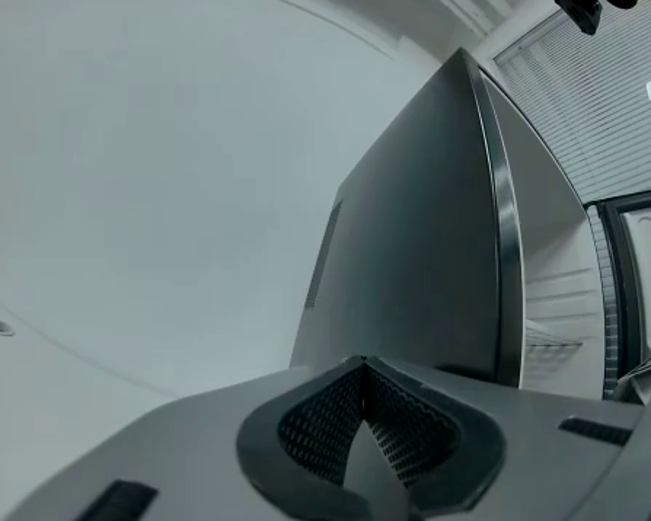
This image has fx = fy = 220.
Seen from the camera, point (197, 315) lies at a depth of 363 mm.
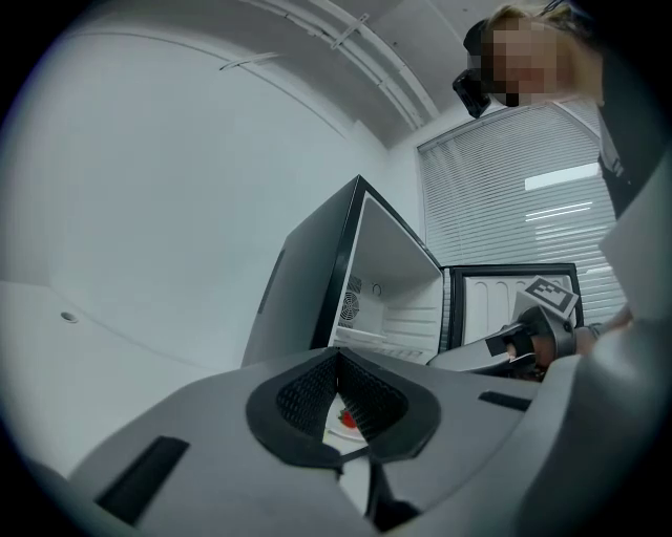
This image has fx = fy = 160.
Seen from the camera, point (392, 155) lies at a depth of 1167 mm.
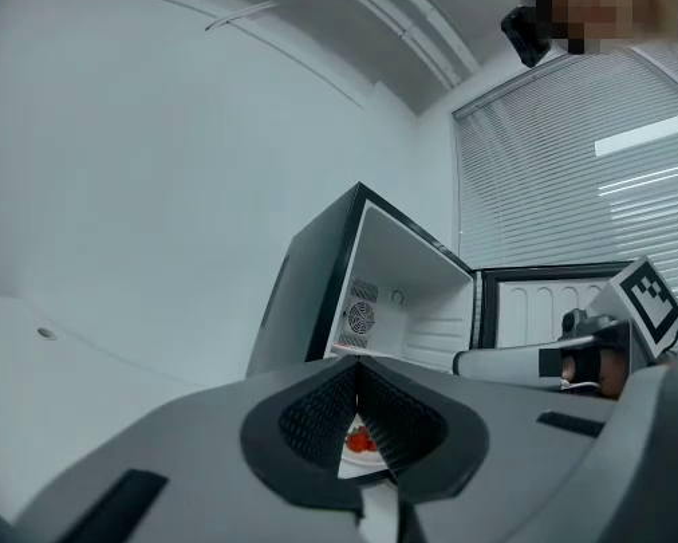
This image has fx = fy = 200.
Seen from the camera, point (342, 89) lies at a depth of 858 mm.
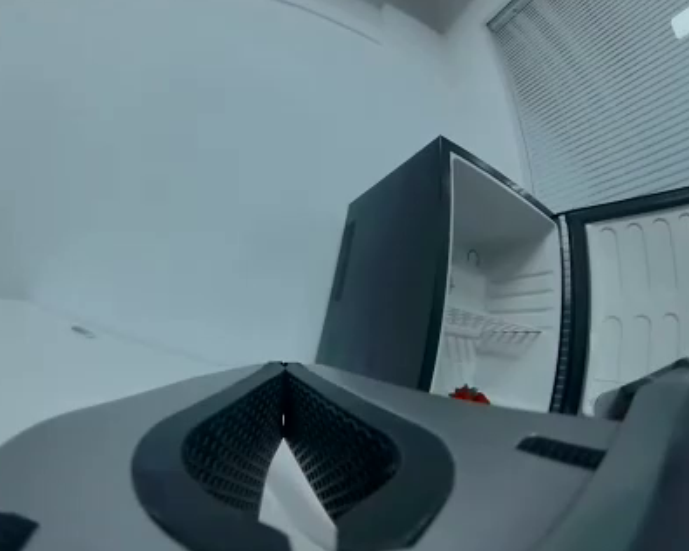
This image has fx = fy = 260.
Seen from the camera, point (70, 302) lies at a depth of 405 mm.
